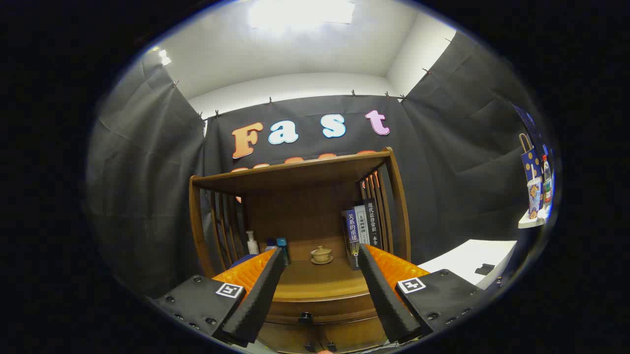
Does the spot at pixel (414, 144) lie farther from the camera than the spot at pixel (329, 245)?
Yes.
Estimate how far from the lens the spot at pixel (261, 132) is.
From the lens, the spot at pixel (261, 132) is about 128 cm away.
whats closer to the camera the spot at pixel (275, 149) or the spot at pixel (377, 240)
Of the spot at pixel (275, 149) and the spot at pixel (377, 240), the shallower in depth is the spot at pixel (377, 240).
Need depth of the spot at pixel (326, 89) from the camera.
The range from the camera to the spot at pixel (326, 89) is 161 cm.
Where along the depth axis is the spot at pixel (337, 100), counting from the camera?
The spot at pixel (337, 100) appears at a camera distance of 136 cm.
